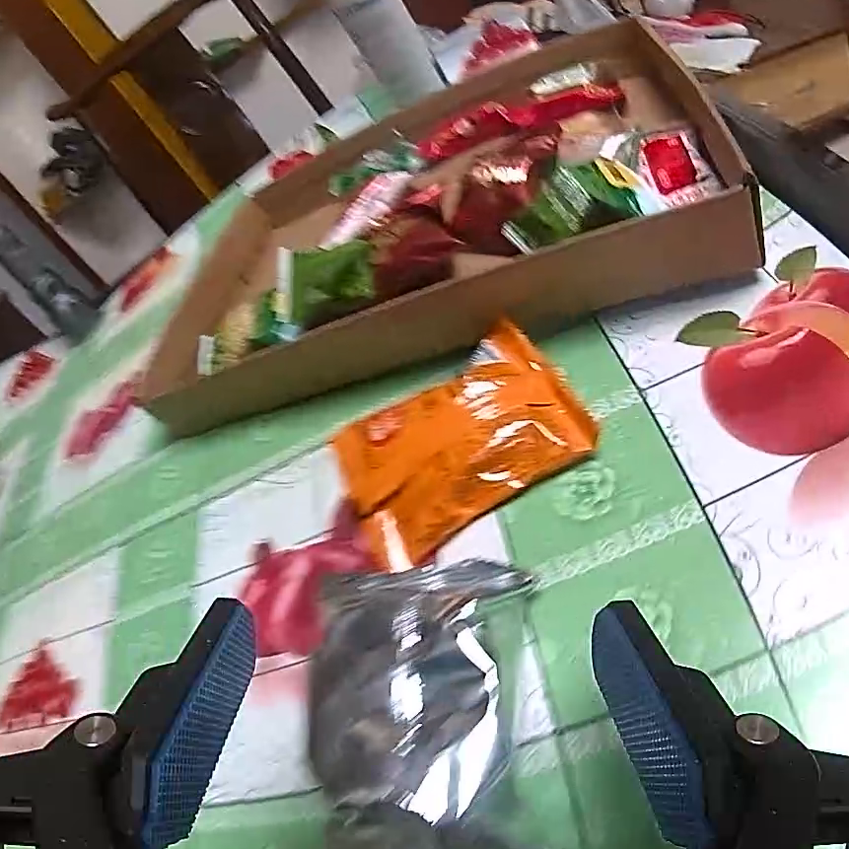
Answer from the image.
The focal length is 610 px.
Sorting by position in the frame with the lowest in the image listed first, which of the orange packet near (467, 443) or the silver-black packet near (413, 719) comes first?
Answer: The silver-black packet
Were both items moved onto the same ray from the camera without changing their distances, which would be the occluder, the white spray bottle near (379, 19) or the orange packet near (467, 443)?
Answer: The orange packet
